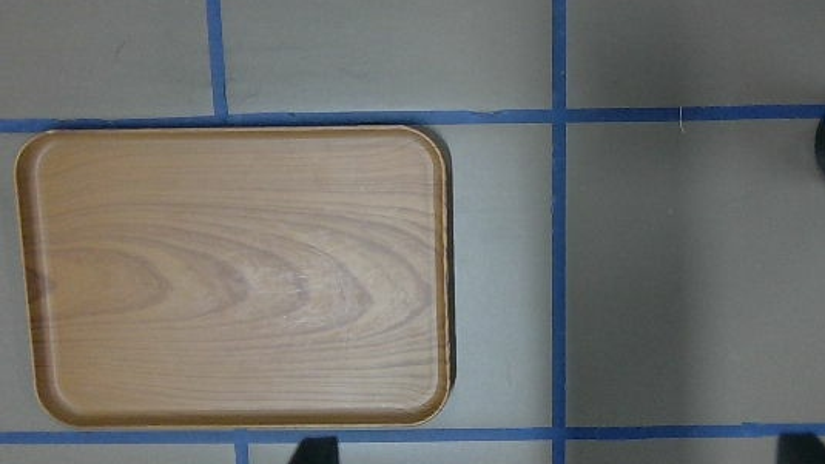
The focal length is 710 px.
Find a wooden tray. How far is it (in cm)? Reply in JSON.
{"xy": [224, 276], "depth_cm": 52.6}
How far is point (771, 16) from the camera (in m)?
0.502
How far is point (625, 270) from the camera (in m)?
0.525
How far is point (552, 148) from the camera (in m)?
0.514
